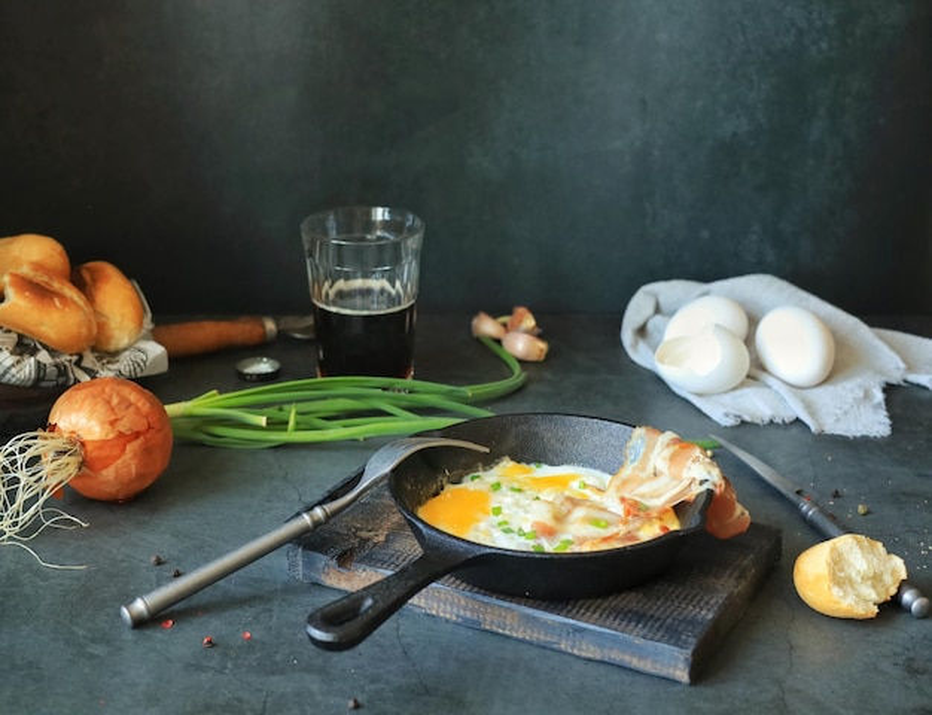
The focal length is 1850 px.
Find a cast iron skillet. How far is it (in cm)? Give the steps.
Location: (503, 560)
Endpoints: (307, 620), (709, 492)
Apparent size = sqrt((709 - 307)^2 + (620 - 492)^2) = 422 px
True size: about 20.5 cm
Distance from the camera = focal length * true size / apparent size = 1850 * 20.5 / 422 = 89.9 cm
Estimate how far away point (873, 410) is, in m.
1.213
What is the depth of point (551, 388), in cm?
127.1
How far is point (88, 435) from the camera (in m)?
1.028
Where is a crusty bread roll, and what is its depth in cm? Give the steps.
Location: (847, 577)
Endpoints: (794, 578), (905, 574)
Apparent size = sqrt((905 - 794)^2 + (578 - 574)^2) = 111 px
True size: about 5.7 cm
Distance from the camera = focal length * true size / apparent size = 1850 * 5.7 / 111 = 95.0 cm
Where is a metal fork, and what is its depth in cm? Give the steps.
Location: (283, 532)
Endpoints: (125, 621), (474, 443)
Apparent size = sqrt((474 - 125)^2 + (621 - 443)^2) = 392 px
True size: about 19.9 cm
Distance from the camera = focal length * true size / apparent size = 1850 * 19.9 / 392 = 93.9 cm
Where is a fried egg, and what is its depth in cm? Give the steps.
Location: (539, 511)
Endpoints: (426, 502), (676, 520)
Apparent size = sqrt((676 - 426)^2 + (520 - 502)^2) = 251 px
True size: about 13.0 cm
Distance from the camera = focal length * true size / apparent size = 1850 * 13.0 / 251 = 95.8 cm
